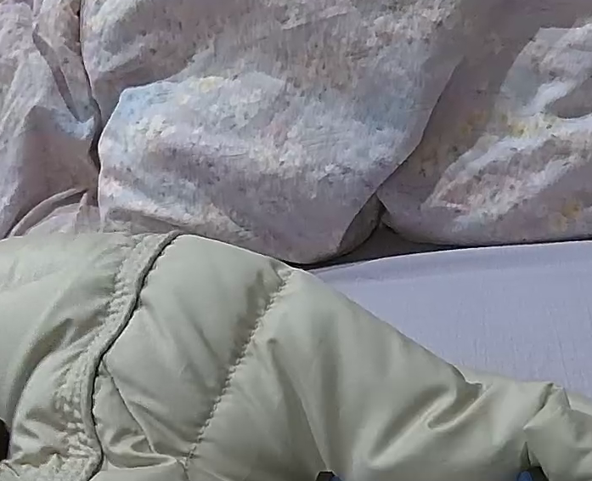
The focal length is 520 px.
Q: Depth of the spot at pixel (194,134) from the viewer?
A: 13.8 inches
Q: How far does the spot at pixel (113,432) lie from the point of view of this shot?
A: 4.5 inches
Q: In this picture, how far from the camera is the spot at pixel (56,284)?
A: 5.6 inches
